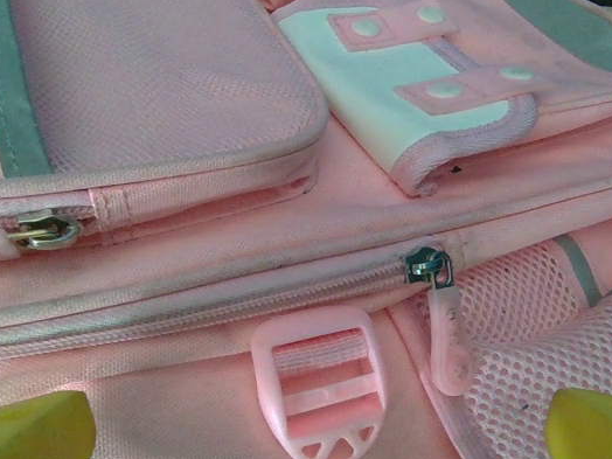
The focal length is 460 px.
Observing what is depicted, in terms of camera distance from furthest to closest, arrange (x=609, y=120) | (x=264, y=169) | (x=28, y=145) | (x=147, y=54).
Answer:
(x=609, y=120)
(x=147, y=54)
(x=264, y=169)
(x=28, y=145)

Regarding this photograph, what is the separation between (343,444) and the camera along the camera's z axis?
0.113 m

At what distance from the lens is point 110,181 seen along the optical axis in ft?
0.357

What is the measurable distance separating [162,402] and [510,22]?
0.225 m

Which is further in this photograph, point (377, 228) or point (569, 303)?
point (569, 303)

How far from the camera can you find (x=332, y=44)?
19.1 cm

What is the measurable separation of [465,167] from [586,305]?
0.066 meters

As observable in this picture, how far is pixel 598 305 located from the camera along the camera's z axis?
15.2cm

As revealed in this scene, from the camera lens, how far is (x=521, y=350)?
134 mm

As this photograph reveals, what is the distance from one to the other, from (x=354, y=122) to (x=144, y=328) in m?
0.100

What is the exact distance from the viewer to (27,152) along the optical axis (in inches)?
4.19

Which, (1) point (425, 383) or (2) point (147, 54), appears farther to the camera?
(2) point (147, 54)

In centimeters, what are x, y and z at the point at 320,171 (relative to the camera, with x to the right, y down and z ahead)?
(0.5, -2.0, 15.5)

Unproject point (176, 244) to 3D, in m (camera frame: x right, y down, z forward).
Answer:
(-0.034, 0.004, 0.120)

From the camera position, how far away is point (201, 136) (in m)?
0.131

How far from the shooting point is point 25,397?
0.101m

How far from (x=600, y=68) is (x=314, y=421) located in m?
0.192

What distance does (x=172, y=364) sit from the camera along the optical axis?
0.111 m

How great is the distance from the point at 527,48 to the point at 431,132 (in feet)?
0.315

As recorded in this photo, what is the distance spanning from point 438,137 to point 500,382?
3.04 inches

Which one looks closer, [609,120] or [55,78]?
[55,78]

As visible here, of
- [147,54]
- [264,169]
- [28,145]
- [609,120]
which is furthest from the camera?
[609,120]

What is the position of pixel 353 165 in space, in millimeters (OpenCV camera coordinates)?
(16, -22, 157)
